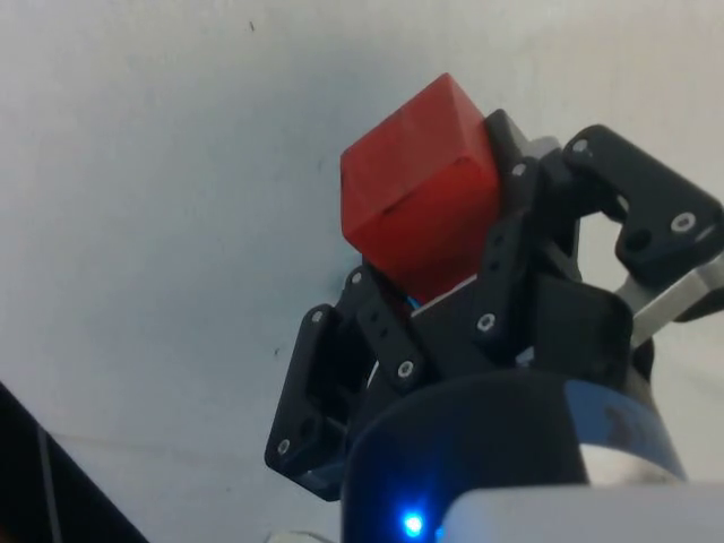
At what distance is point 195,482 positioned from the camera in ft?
2.130

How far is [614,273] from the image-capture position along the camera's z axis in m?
0.453

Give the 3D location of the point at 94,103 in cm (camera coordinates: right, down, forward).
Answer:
(-14.8, -9.9, 38.1)

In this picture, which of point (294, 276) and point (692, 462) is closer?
point (294, 276)

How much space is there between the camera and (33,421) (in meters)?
0.594

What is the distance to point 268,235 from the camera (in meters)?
0.441

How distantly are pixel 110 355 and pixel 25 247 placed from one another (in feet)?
0.364

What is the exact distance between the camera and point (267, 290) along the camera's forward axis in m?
0.475

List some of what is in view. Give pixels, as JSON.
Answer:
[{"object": "red cube", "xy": [422, 187]}]

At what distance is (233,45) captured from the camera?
355mm

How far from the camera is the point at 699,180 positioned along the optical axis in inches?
15.89

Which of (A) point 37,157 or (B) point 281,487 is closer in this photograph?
(A) point 37,157

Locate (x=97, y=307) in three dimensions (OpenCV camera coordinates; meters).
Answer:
(-0.189, 0.017, 0.491)

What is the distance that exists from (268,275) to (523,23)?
0.738 feet

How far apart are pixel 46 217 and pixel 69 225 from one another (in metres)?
0.014

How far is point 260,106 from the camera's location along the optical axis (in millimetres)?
379

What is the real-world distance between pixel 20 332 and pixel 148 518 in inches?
10.88

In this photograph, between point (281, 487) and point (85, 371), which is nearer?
point (85, 371)
